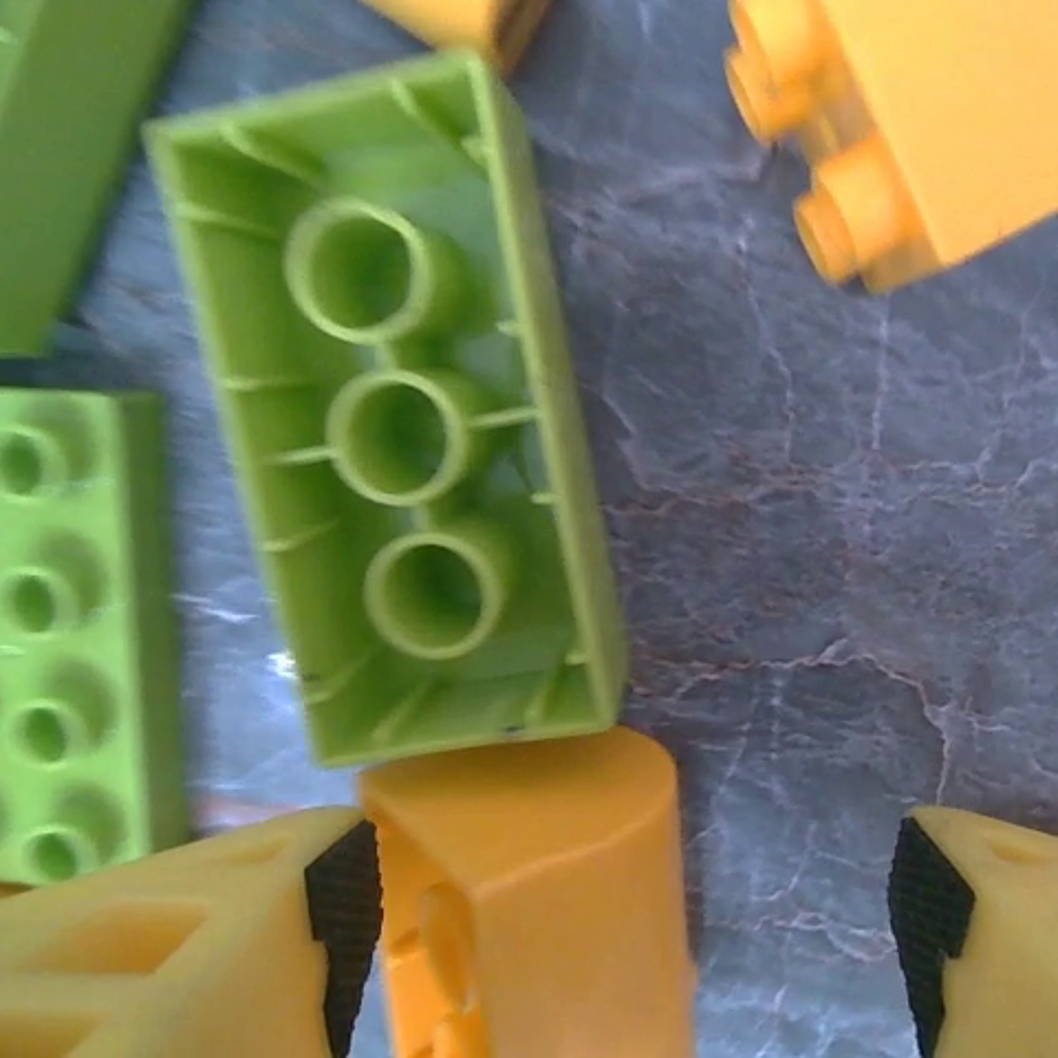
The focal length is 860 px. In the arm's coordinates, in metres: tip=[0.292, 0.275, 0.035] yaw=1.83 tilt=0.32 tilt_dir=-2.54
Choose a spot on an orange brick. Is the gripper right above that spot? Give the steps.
Orange brick: pixel (536, 882)
Spot straight below the gripper: (634, 845)
Error right in the picture ≈ -0.009 m
Error up in the picture ≈ 0.001 m
Picture right, in the arm's axes = (cos(yaw), sin(yaw)) = (cos(1.83), sin(1.83)) = (-0.256, 0.967)
Picture up, in the arm's axes = (-sin(yaw), cos(yaw)) = (-0.967, -0.256)
Move = error right · picture right + error up · picture up = -0.009 · (-0.256, 0.967) + 0.001 · (-0.967, -0.256) = (0.001, -0.009) m
New position = tip + move = (0.292, 0.275) + (0.001, -0.009) = (0.293, 0.266) m
Length of the move = √(0.001² + (-0.009)²) = 0.009 m
Lined up (within 0.02 m)? 0.009 < 0.02, so yes
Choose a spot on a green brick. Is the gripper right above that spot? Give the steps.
Green brick: pixel (391, 419)
Spot straight below the gripper: (634, 845)
Error right in the picture ≈ -0.026 m
Error up in the picture ≈ 0.045 m
Picture right, in the arm's axes = (cos(yaw), sin(yaw)) = (cos(1.83), sin(1.83)) = (-0.256, 0.967)
Picture up, in the arm's axes = (-sin(yaw), cos(yaw)) = (-0.967, -0.256)
Move = error right · picture right + error up · picture up = -0.026 · (-0.256, 0.967) + 0.045 · (-0.967, -0.256) = (-0.037, -0.037) m
New position = tip + move = (0.292, 0.275) + (-0.037, -0.037) = (0.255, 0.238) m
Length of the move = √((-0.037)² + (-0.037)²) = 0.052 m
Lined up (within 0.02 m)? 0.052 ≥ 0.02, so no
